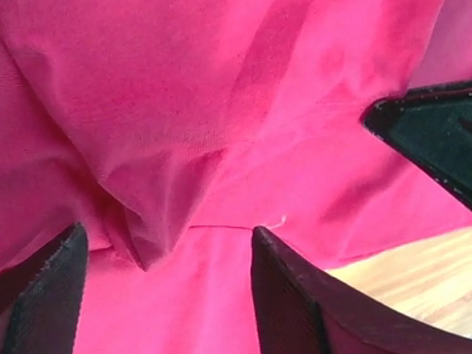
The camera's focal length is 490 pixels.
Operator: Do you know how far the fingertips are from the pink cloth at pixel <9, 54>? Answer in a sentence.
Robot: The pink cloth at pixel <9, 54> is 6.9 centimeters away.
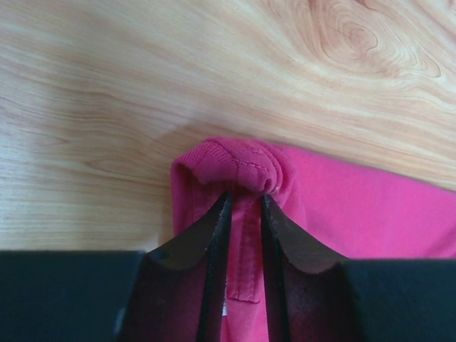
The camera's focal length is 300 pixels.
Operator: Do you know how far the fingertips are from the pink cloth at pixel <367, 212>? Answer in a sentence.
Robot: The pink cloth at pixel <367, 212> is 11.9 centimeters away.
